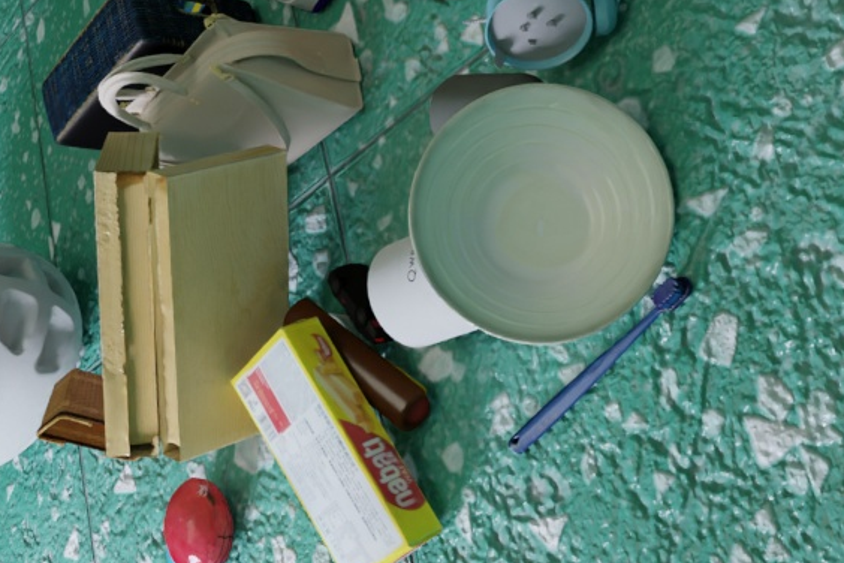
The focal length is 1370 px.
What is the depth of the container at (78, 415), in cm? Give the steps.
Opposite edges: (80, 368), (80, 446)
True size across the view ≈ 7.9 cm
Apparent size = 446 - 368 = 78 px
Distance from the camera = focal length × true size / apparent size = 1370 × 7.9 / 78 = 138.8 cm
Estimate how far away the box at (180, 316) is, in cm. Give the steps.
Opposite edges: (145, 133), (145, 456)
True size across the view ≈ 26.8 cm
Apparent size = 456 - 133 = 323 px
Distance from the camera = focal length × true size / apparent size = 1370 × 26.8 / 323 = 113.7 cm
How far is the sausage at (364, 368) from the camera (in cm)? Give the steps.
Opposite edges: (287, 311), (426, 419)
True size across the view ≈ 14.2 cm
Apparent size = √((426 - 287)² + (419 - 311)²) = 176 px
Distance from the camera = focal length × true size / apparent size = 1370 × 14.2 / 176 = 110.5 cm
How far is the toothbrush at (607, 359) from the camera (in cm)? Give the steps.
Opposite edges: (686, 277), (512, 451)
True size across the view ≈ 16.9 cm
Apparent size = √((686 - 512)² + (451 - 277)²) = 246 px
Distance from the camera = focal length × true size / apparent size = 1370 × 16.9 / 246 = 94.1 cm
